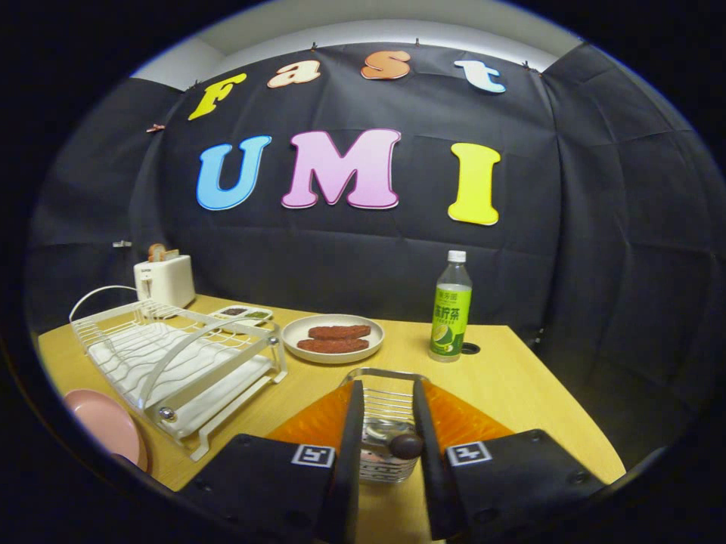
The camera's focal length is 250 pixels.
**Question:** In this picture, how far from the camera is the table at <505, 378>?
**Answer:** 311 millimetres

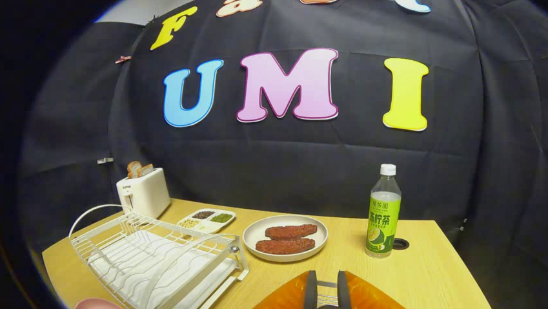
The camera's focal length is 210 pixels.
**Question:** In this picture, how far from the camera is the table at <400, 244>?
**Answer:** 379 millimetres

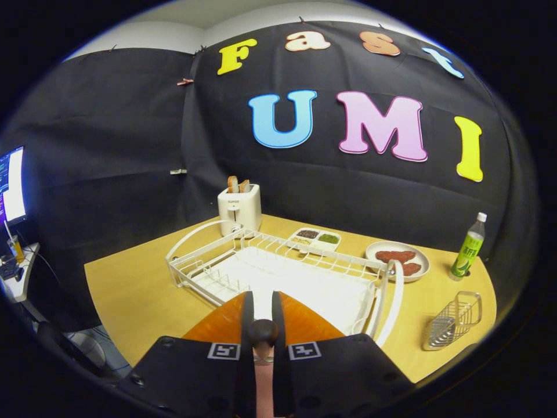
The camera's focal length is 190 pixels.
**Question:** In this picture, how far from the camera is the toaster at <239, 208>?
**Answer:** 565 millimetres

